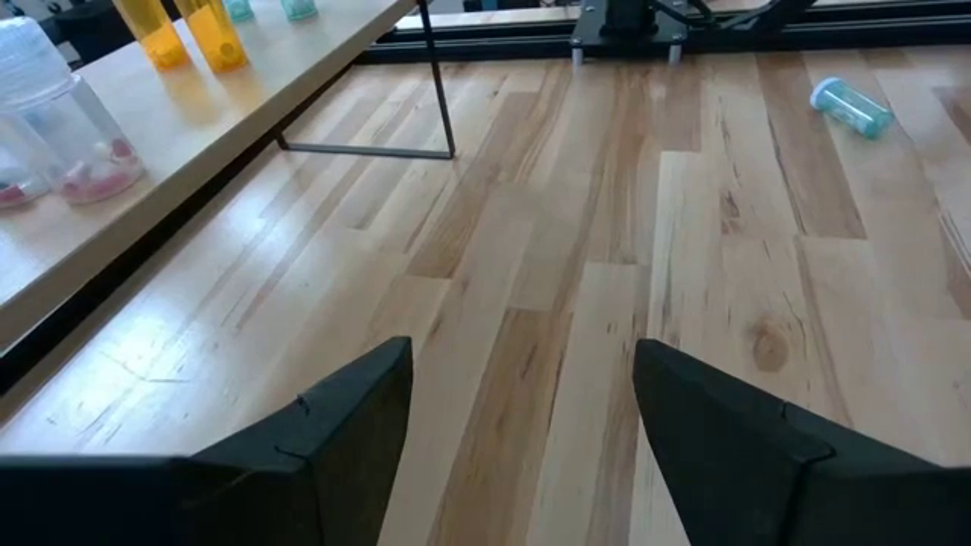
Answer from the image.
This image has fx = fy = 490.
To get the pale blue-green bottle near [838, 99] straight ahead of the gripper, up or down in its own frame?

up

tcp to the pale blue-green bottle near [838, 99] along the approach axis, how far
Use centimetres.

about 33.9 cm

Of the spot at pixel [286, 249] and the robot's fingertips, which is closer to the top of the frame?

the spot at pixel [286, 249]

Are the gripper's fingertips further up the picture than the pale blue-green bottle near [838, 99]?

no

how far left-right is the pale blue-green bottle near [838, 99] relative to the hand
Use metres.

right: 0.282 m

